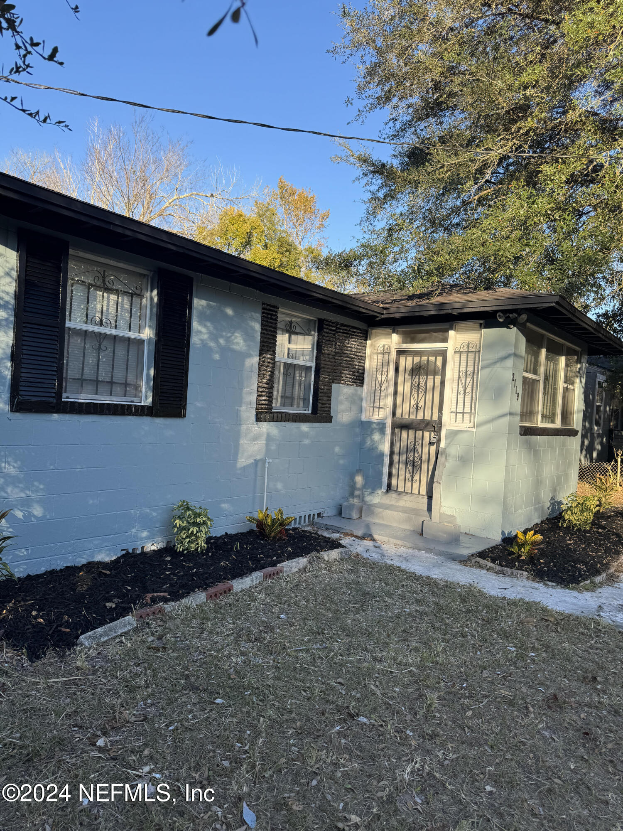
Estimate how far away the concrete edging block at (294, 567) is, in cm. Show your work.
Edges: (279, 568), (307, 558)
Actual size ≈ 30.0 cm
Apparent size = sqrt((307 - 279)^2 + (568 - 558)^2) = 30 px
Focal length ≈ 540 px
Depth = focal length * actual size / apparent size = 540 * 30.0 / 30 = 540.0 cm
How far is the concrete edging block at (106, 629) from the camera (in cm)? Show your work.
Edges: (78, 644), (135, 620)
Actual size ≈ 41.9 cm
Apparent size = sqrt((135 - 78)^2 + (644 - 620)^2) = 62 px
Depth = focal length * actual size / apparent size = 540 * 41.9 / 62 = 364.9 cm
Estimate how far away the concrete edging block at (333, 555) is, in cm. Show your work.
Edges: (321, 557), (350, 551)
Actual size ≈ 33.7 cm
Apparent size = sqrt((350 - 321)^2 + (557 - 551)^2) = 30 px
Depth = focal length * actual size / apparent size = 540 * 33.7 / 30 = 606.6 cm
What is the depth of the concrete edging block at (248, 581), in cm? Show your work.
Edges: (232, 587), (263, 575)
Actual size ≈ 29.2 cm
Apparent size = sqrt((263 - 232)^2 + (587 - 575)^2) = 33 px
Depth = focal length * actual size / apparent size = 540 * 29.2 / 33 = 477.8 cm
